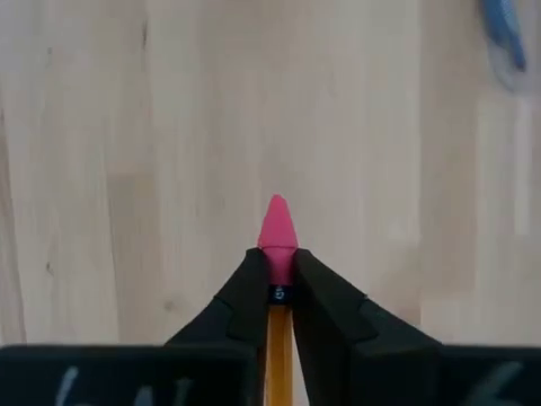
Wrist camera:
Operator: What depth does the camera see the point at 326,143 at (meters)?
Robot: about 0.326 m
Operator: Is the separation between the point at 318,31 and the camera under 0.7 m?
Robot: yep
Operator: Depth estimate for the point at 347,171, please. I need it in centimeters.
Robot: about 32.9 cm
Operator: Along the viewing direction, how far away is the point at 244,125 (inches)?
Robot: about 12.7 in
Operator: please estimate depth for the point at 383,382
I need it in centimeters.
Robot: about 5.0 cm
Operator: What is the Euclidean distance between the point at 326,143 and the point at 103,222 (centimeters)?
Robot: about 21.6 cm
